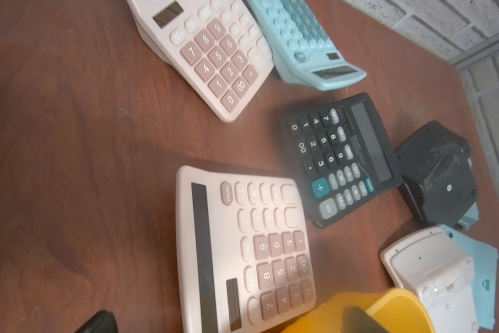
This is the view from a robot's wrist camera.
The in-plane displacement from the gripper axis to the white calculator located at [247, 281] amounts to 1.3 cm to the right and 6.4 cm down.
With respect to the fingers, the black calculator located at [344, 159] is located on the right.
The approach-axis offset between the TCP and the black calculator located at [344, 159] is 19.9 cm.
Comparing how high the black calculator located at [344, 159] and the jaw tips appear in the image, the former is higher.
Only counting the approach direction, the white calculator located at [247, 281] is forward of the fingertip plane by 7.3 cm.
